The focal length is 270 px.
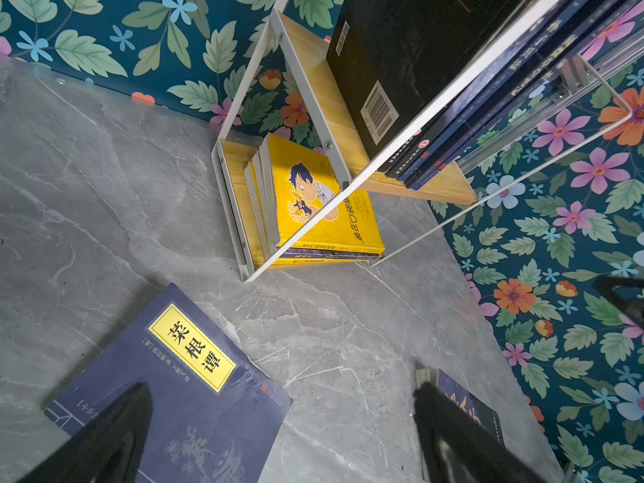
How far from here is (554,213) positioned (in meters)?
0.76

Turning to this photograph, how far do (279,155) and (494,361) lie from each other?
0.69 meters

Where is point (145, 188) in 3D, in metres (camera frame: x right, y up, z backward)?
(-0.223, 0.063, -0.313)

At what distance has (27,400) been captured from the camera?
0.18 m

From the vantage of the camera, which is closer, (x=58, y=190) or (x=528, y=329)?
(x=58, y=190)

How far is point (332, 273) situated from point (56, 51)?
47.8 centimetres

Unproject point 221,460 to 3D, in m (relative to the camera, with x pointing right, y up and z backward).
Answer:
(-0.094, -0.192, -0.239)

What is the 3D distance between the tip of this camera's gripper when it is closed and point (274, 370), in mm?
252

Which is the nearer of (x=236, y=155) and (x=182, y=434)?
(x=182, y=434)

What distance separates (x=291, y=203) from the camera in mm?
349

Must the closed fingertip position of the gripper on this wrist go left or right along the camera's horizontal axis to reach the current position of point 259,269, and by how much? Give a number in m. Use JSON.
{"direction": "left", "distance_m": 0.063}

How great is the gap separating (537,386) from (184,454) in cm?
87.2

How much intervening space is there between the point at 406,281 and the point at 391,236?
4.21 inches

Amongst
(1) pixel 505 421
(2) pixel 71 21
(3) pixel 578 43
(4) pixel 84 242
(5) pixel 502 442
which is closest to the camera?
(3) pixel 578 43

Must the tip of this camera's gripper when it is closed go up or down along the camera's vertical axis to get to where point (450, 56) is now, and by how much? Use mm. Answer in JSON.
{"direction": "up", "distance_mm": 159}

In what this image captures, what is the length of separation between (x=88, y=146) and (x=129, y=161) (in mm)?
44

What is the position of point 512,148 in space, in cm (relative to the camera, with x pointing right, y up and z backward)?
(51.6, 24.0, -83.0)

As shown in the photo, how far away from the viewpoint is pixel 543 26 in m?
0.17

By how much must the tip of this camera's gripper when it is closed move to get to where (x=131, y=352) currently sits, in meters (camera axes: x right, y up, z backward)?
(-0.159, -0.042, -0.129)

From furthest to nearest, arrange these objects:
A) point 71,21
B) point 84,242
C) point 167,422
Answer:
point 71,21, point 84,242, point 167,422

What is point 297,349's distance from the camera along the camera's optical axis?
0.36 metres

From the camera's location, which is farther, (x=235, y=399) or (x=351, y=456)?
(x=351, y=456)

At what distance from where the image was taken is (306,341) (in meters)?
0.37

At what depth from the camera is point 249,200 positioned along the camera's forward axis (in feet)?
1.21

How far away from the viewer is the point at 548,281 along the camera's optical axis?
2.506ft

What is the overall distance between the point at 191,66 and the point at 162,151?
5.22 inches

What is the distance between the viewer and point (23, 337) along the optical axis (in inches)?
7.39
